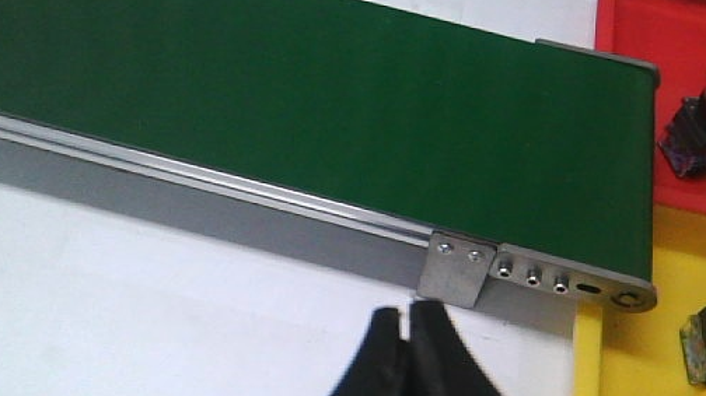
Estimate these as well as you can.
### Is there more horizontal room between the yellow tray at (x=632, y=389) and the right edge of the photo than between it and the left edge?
no

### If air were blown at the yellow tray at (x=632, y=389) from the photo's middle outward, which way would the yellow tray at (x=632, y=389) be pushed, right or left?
right

